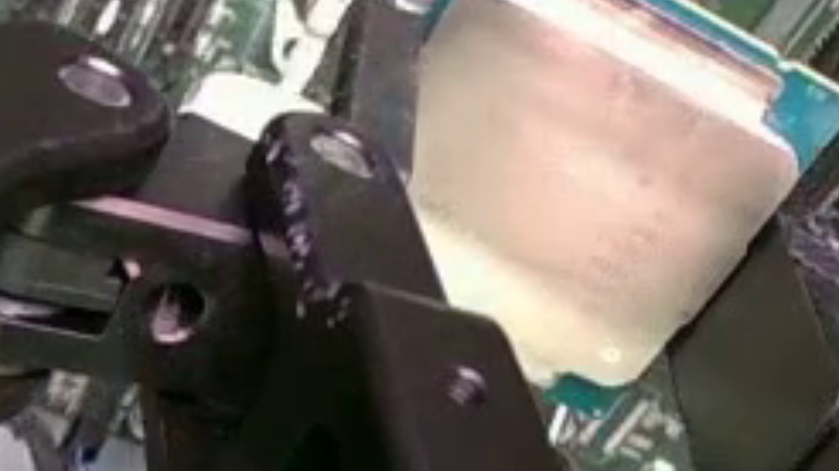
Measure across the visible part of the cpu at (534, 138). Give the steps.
Real size ≈ 4.2 cm
Opposite edges: (418, 69), (737, 261)
Apparent size = √((737 - 418)² + (261 - 69)²) = 372 px
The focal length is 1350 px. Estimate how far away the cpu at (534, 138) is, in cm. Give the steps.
Depth = focal length × real size / apparent size = 1350 × 4.2 / 372 = 15.2 cm
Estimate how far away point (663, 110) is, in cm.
14.0
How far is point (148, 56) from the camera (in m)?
0.21
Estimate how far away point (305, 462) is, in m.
0.09
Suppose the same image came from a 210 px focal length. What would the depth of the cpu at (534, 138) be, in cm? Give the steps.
Depth = focal length × real size / apparent size = 210 × 4.2 / 372 = 2.4 cm
